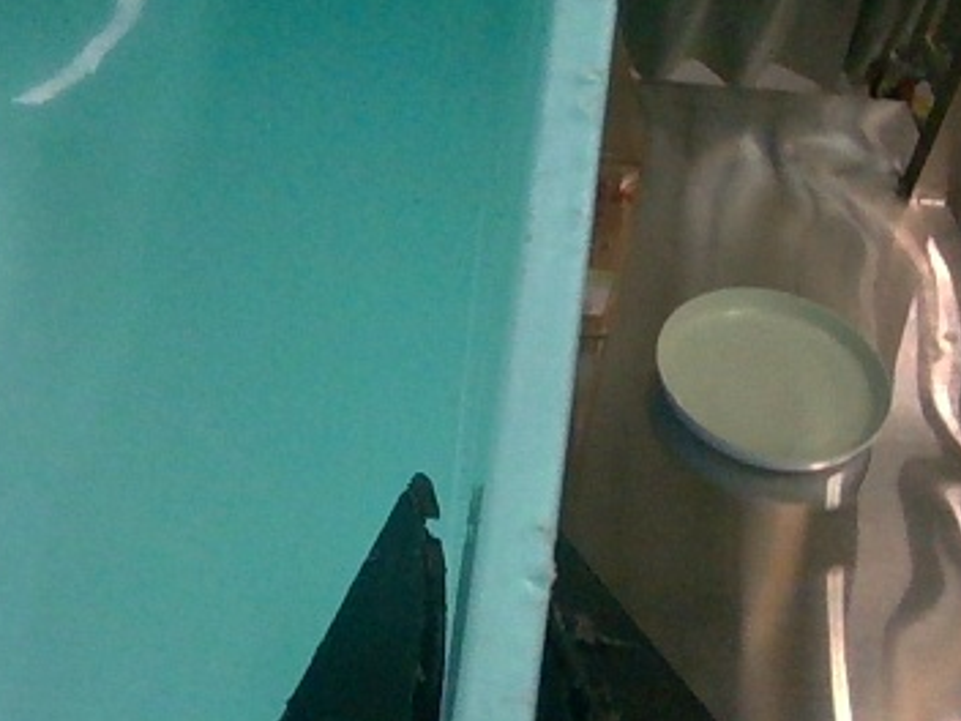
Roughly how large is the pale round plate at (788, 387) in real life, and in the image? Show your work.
Real span ~ 19.1 cm
Endpoints: (663, 325), (878, 432)
Span in the image = sqrt((878 - 663)**2 + (432 - 325)**2) = 240 px
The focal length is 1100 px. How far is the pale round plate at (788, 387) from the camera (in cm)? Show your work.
Distance from the camera = focal length * real span / span in the image = 1100 * 19.1 / 240 = 87.5 cm
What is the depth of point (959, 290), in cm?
101.5
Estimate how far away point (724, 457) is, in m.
0.861
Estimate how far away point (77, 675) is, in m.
0.154
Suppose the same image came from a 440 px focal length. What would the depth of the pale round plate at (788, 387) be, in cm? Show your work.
Distance from the camera = focal length * real span / span in the image = 440 * 19.1 / 240 = 35.0 cm
